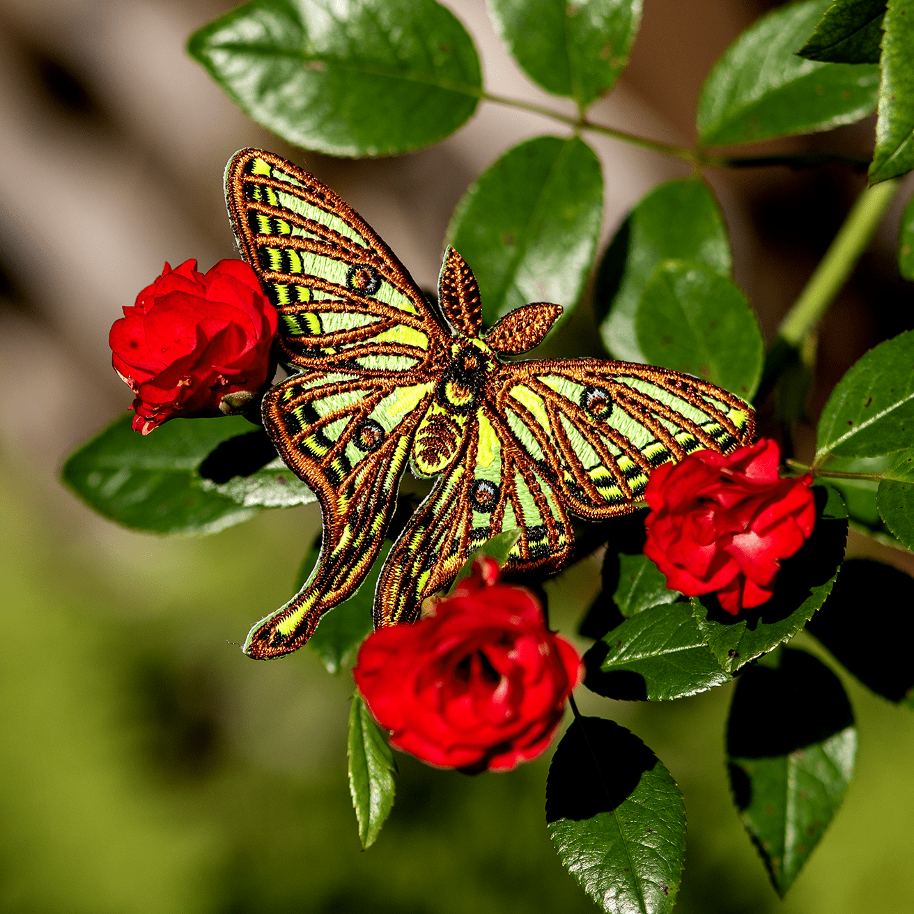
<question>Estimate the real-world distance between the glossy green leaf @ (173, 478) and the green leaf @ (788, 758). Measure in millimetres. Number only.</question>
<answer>126</answer>
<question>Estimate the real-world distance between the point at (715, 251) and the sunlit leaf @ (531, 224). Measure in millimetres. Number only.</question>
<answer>42</answer>
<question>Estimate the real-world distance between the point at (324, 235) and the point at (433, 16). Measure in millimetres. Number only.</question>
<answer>74</answer>
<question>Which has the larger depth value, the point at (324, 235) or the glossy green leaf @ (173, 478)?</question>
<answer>glossy green leaf @ (173, 478)</answer>
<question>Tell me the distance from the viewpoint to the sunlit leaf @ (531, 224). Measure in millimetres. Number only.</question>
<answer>240</answer>
